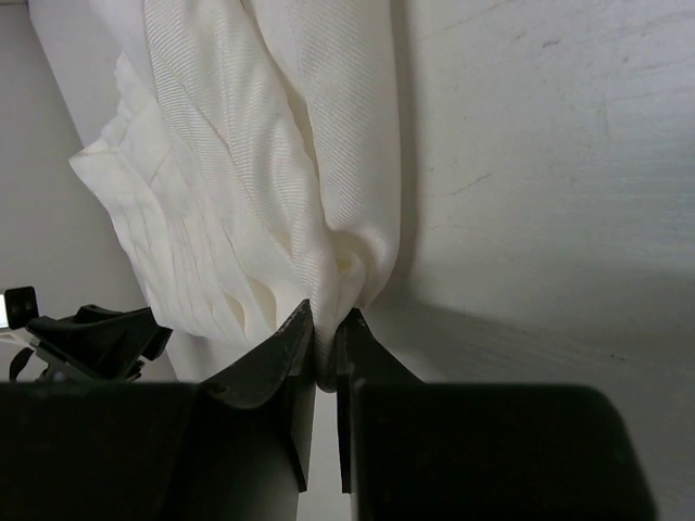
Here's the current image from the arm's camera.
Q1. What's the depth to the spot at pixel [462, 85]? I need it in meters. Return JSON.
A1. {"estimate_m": 0.099}

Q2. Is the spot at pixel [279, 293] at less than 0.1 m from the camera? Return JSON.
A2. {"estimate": false}

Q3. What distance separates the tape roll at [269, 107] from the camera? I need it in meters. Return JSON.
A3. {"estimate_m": null}

